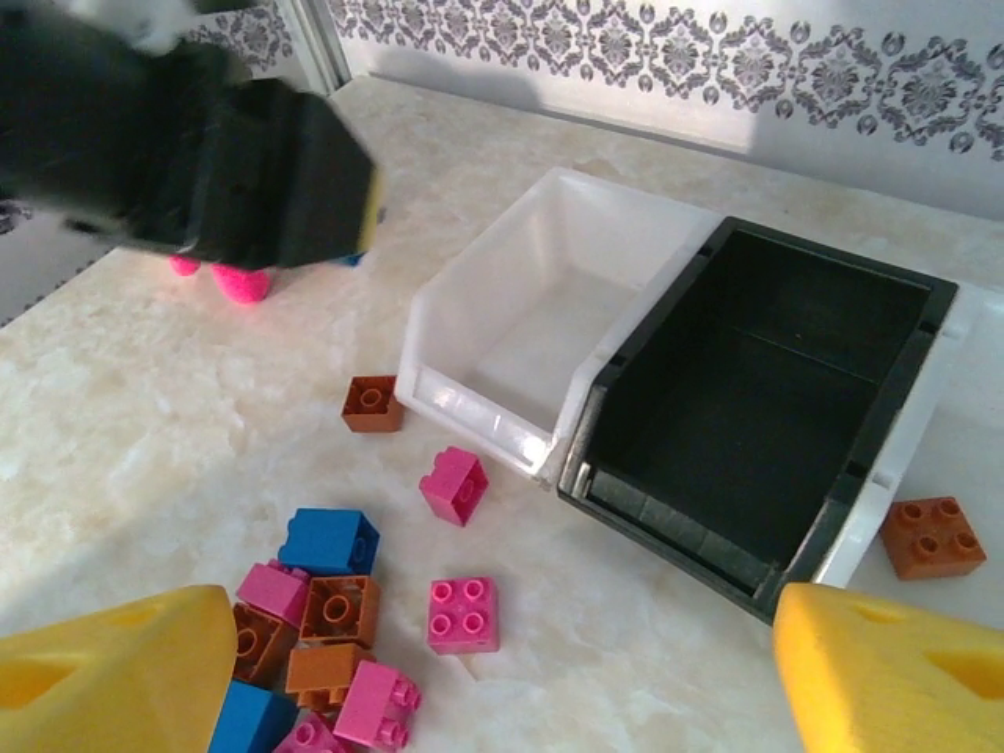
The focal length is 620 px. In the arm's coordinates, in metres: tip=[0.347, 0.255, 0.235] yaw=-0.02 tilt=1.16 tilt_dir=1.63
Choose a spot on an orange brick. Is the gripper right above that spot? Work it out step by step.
Orange brick: at (931, 537)
Where the gripper would land: below the image
Gap right in the image: about 0.161 m
Gap up in the image: about 0.092 m
Image right, in the arm's axes = (cos(yaw), sin(yaw)) = (cos(-0.02), sin(-0.02)) = (1.000, -0.020)
Image up, in the arm's axes = (-sin(yaw), cos(yaw)) = (0.020, 1.000)
Move = gap right * image right + gap up * image up = 0.161 * (1.000, -0.020) + 0.092 * (0.020, 1.000) = (0.163, 0.089) m
Target = tip + move = (0.347, 0.255) + (0.163, 0.089) = (0.510, 0.344) m
Length of the move = sqrt(0.163^2 + 0.089^2) = 0.186 m
Lined up (within 0.02 m)? 0.186 >= 0.02, so no
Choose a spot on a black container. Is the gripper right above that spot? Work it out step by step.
Black container: at (752, 377)
Where the gripper would land: below the image
Gap right in the image: about 0.114 m
Gap up in the image: about 0.210 m
Image right, in the arm's axes = (cos(yaw), sin(yaw)) = (cos(-0.02), sin(-0.02)) = (1.000, -0.020)
Image up, in the arm's axes = (-sin(yaw), cos(yaw)) = (0.020, 1.000)
Move = gap right * image right + gap up * image up = 0.114 * (1.000, -0.020) + 0.210 * (0.020, 1.000) = (0.118, 0.208) m
Target = tip + move = (0.347, 0.255) + (0.118, 0.208) = (0.465, 0.463) m
Length of the move = sqrt(0.118^2 + 0.208^2) = 0.239 m
Lined up (within 0.02 m)? 0.239 >= 0.02, so no
